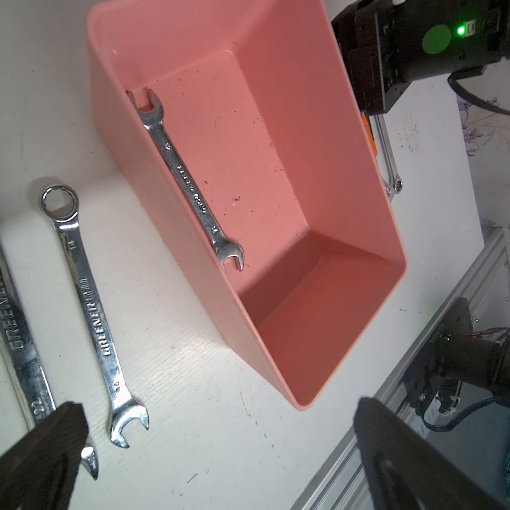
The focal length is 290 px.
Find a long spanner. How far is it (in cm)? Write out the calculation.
Pixel: (129, 409)
Edge pixels: (57, 184), (128, 422)
Apparent size = √((128 - 57)² + (422 - 184)²) = 248 px
True size ≈ 16.0 cm
Distance from the camera = focal length × true size / apparent size = 290 × 16.0 / 248 = 18.7 cm
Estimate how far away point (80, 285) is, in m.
0.188
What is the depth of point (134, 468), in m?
0.212
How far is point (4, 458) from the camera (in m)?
0.069
